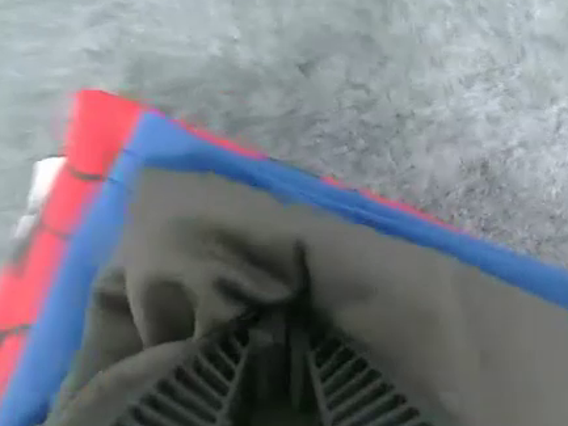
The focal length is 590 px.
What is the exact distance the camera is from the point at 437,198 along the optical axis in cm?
19.4

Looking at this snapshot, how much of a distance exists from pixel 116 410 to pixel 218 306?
0.03 meters

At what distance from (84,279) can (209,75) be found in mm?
81

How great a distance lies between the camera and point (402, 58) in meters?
0.20

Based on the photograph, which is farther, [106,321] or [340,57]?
[340,57]

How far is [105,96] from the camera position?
0.15 m

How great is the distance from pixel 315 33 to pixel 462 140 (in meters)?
0.06

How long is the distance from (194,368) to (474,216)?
0.12 m

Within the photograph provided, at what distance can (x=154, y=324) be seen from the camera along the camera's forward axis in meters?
0.12

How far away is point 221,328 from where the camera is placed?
12.0 cm

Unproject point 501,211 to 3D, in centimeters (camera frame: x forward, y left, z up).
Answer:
(19.6, -7.4, 0.0)

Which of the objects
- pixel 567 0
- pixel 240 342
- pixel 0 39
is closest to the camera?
pixel 240 342

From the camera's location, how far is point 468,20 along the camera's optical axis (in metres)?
0.21

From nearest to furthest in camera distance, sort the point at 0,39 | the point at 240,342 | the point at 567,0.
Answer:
1. the point at 240,342
2. the point at 0,39
3. the point at 567,0

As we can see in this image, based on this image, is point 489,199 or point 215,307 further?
point 489,199

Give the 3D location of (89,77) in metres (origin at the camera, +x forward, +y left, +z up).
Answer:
(0.186, 0.059, 0.041)

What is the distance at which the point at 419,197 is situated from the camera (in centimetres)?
19.3

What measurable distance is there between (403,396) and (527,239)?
0.12m

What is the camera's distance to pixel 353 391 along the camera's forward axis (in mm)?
103

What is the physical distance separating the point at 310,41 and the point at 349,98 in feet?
0.08

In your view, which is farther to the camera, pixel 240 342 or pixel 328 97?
pixel 328 97

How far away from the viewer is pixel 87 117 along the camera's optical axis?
0.489ft

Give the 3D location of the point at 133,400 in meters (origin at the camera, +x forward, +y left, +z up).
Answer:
(0.097, 0.024, -0.030)
